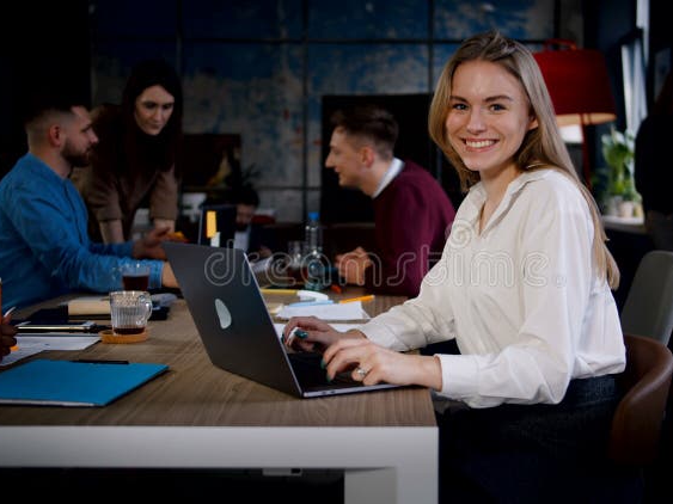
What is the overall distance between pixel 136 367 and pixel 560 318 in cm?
77

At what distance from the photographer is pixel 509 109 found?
1.58 m

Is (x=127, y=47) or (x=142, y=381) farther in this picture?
(x=127, y=47)

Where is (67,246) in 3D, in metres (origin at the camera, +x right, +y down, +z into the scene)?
(-0.94, -0.02, 2.77)

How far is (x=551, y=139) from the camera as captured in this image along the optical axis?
155 cm

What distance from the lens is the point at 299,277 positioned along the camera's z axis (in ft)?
9.47

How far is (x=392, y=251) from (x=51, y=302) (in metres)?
1.28

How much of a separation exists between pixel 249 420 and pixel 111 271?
165cm

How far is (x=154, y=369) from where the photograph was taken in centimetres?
144

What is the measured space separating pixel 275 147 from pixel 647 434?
6711 millimetres

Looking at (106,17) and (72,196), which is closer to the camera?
(72,196)

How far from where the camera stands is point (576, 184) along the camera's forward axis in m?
1.52

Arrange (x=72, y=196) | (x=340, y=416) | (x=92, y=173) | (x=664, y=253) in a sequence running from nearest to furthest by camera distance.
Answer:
(x=340, y=416), (x=664, y=253), (x=72, y=196), (x=92, y=173)

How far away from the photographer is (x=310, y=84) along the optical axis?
25.6 feet

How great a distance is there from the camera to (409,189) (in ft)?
10.5

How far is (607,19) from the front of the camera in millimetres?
7018

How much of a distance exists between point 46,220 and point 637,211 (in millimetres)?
4401

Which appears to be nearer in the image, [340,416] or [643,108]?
[340,416]

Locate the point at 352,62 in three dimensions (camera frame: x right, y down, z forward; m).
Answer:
(0.16, -1.89, 7.77)

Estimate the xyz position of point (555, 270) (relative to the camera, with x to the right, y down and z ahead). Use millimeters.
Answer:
(380, 32, 1332)

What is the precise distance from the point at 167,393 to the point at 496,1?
724 cm

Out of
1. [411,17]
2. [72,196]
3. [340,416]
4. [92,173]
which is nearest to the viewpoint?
[340,416]

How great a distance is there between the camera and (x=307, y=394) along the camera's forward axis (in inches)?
50.0
